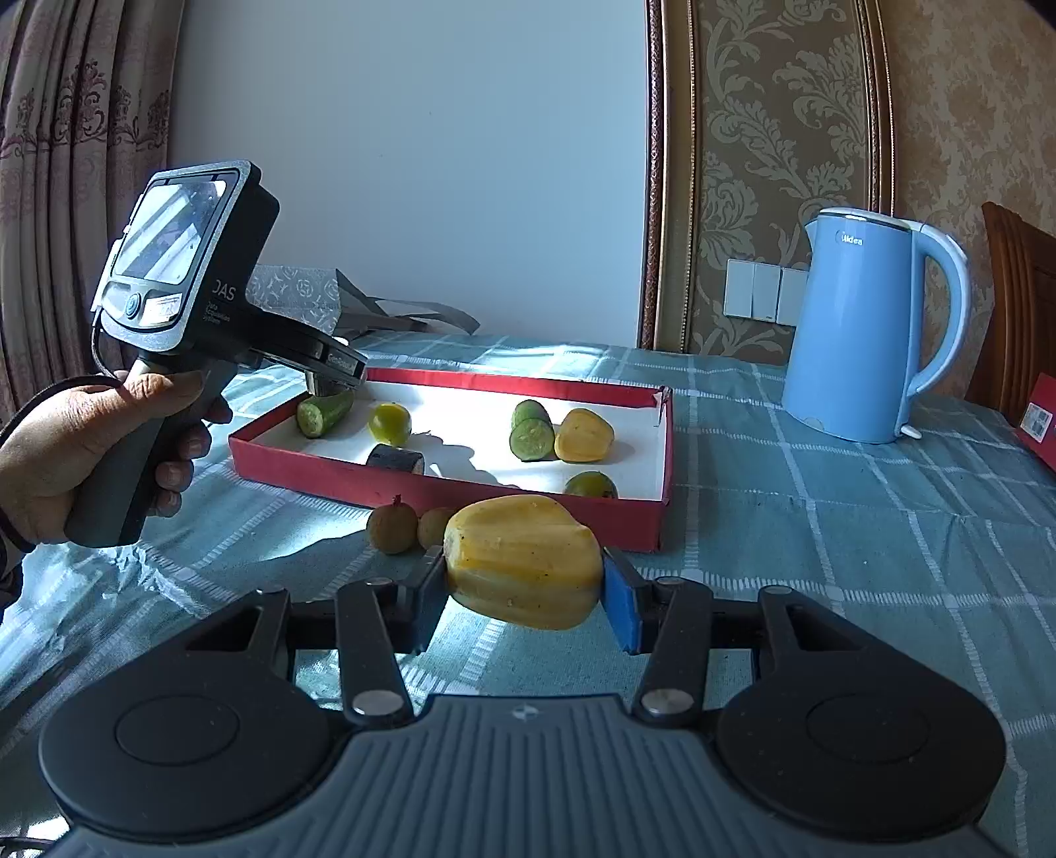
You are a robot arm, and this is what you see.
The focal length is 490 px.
The yellow fruit chunk at (585,436) appears at a camera distance of 0.366 m.
The width of the yellow fruit chunk at (585,436) is 0.041 m.
